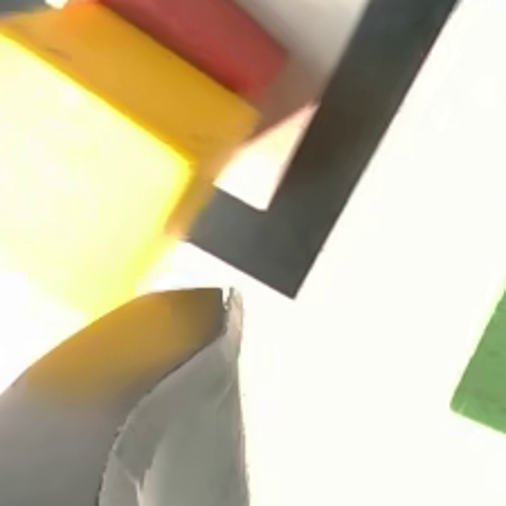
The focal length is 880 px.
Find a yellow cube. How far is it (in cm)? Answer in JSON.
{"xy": [95, 138], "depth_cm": 14.2}
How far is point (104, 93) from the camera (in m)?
0.141
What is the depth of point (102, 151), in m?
0.143
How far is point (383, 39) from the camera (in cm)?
19.9
